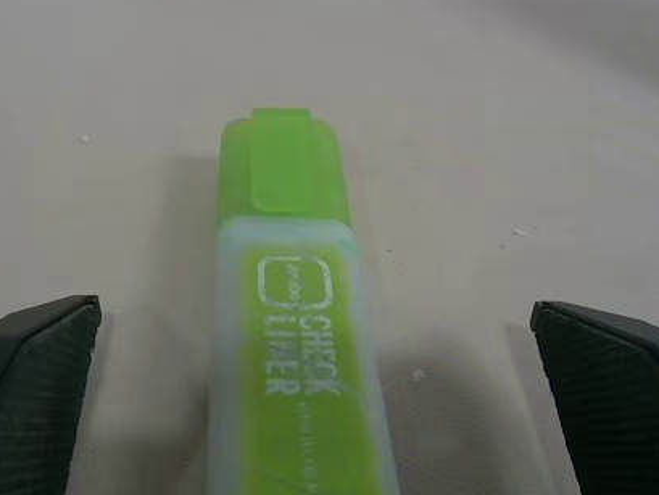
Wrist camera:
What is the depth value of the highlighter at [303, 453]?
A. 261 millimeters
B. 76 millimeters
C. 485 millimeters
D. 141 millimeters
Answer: B. 76 millimeters
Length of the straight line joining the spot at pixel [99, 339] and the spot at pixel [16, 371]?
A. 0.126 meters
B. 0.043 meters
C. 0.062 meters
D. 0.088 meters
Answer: B. 0.043 meters
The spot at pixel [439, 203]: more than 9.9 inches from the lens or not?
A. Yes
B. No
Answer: B. No
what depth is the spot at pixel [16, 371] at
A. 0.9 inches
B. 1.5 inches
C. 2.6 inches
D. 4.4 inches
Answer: C. 2.6 inches
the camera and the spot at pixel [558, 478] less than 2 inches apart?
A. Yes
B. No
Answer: B. No
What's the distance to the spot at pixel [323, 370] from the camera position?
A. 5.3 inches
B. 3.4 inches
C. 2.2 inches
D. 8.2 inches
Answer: B. 3.4 inches
